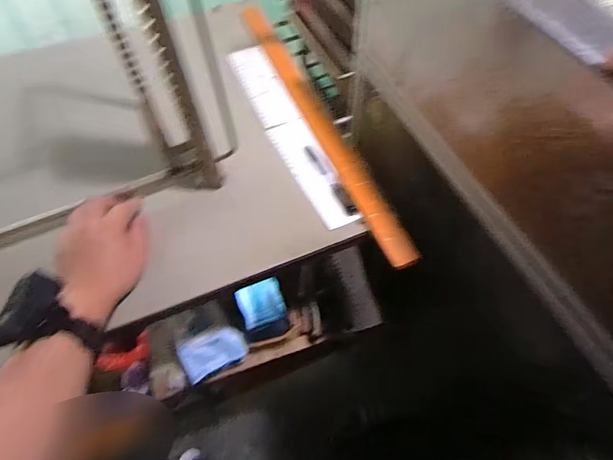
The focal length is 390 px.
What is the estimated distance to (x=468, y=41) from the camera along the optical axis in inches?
14.27

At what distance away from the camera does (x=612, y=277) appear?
1.016ft

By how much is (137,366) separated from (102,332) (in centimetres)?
34.2

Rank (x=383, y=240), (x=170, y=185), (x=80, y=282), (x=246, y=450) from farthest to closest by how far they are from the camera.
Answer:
(x=246, y=450), (x=170, y=185), (x=383, y=240), (x=80, y=282)

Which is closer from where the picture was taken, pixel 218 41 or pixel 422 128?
pixel 422 128

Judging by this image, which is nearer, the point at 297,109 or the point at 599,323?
the point at 599,323

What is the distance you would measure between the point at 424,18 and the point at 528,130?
0.583 feet

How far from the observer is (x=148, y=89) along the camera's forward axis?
58.9cm

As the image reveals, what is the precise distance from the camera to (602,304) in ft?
1.07

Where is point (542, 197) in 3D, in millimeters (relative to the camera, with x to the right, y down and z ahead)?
(210, -29, 342)

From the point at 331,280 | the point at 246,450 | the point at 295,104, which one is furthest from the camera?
the point at 246,450

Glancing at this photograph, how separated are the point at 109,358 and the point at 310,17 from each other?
2.598 feet

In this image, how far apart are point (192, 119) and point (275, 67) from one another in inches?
10.31

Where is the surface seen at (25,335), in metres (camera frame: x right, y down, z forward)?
(-0.240, 0.090, 0.334)

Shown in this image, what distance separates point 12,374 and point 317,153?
415mm

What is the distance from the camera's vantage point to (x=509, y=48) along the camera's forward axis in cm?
31.8

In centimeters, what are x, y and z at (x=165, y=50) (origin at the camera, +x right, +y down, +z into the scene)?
(-14.1, -17.9, 39.1)

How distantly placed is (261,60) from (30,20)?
3.185 ft

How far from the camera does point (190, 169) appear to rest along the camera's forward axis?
53.6 centimetres

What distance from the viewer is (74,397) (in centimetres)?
37.5

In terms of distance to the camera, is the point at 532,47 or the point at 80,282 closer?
the point at 532,47

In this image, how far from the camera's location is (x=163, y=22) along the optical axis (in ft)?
1.20

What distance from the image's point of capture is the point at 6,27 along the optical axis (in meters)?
1.14
